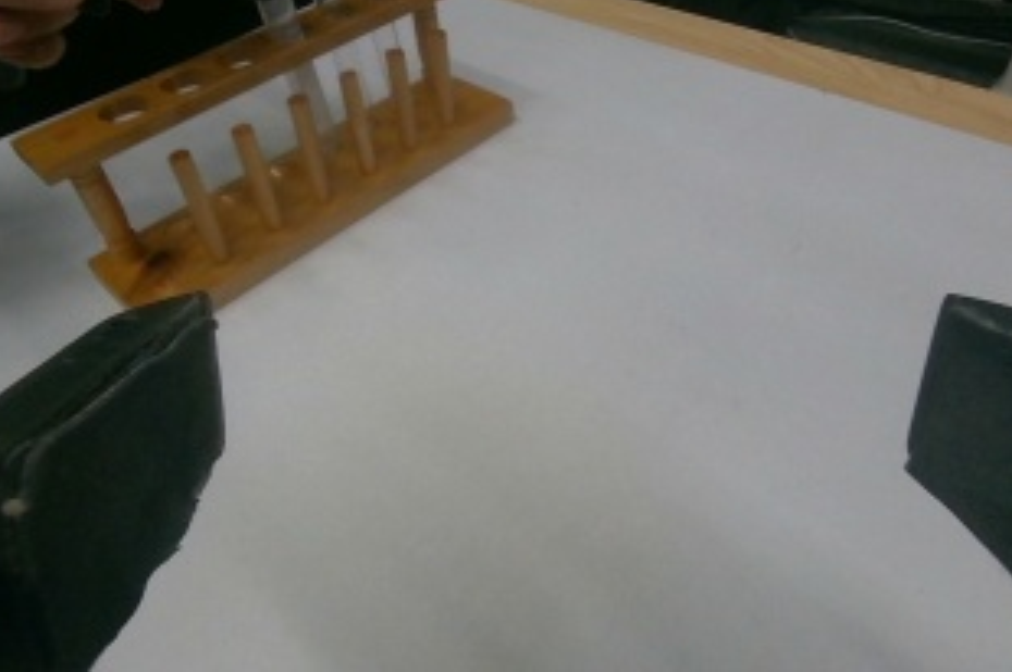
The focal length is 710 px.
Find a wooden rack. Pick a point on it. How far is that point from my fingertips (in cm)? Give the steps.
Where the fingertips would meet: at (548, 321), depth ~ 11.2 cm
Wooden rack: at (239, 229), depth ~ 35.5 cm
Ahead = object depth - fingertip depth = 35.5 - 11.2 = 24.3 cm
Right of the fingertips ~ -13.5 cm
Down from the fingertips ~ -3.2 cm
Total distance = sqrt(ahead**2 + right**2 + down**2) = sqrt(24.3**2 + (-13.5)**2 + (-3.2)**2) = 28.0 cm
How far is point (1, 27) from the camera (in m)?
0.291
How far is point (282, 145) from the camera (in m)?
0.436
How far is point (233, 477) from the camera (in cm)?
26.6
